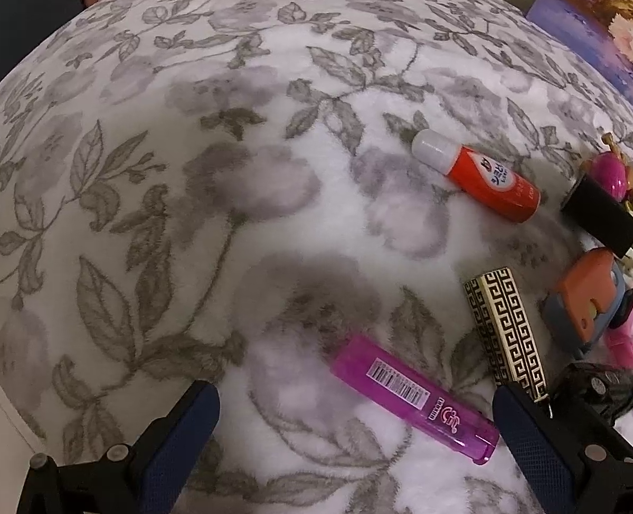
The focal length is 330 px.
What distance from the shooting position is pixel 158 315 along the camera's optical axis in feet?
0.409

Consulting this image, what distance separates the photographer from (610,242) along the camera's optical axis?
0.434 feet

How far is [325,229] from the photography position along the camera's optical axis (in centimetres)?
14.5

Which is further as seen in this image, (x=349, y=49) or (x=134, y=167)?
(x=349, y=49)

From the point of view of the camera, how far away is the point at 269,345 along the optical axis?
0.408 ft

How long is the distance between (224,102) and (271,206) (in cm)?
8.0

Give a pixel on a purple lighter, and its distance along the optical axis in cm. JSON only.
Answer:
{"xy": [414, 398], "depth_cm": 11.0}

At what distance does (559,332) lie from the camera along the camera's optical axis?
12.8 centimetres

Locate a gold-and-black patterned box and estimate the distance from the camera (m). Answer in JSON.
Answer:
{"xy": [509, 330], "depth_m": 0.119}

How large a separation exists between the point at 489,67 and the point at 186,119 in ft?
0.734

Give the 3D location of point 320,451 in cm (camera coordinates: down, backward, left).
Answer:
(7.5, -11.0, 0.0)

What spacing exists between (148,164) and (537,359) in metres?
0.215

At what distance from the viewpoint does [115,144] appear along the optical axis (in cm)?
15.7

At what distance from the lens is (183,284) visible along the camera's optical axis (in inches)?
5.14

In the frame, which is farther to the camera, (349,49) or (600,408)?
(349,49)

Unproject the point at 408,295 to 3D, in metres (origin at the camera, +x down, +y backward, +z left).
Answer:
(0.017, -0.136, -0.040)

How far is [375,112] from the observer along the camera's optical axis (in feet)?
0.578

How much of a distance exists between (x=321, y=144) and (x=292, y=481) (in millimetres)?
157

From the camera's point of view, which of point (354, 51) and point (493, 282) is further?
point (354, 51)

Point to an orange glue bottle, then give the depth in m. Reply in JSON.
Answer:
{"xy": [482, 181], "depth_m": 0.146}
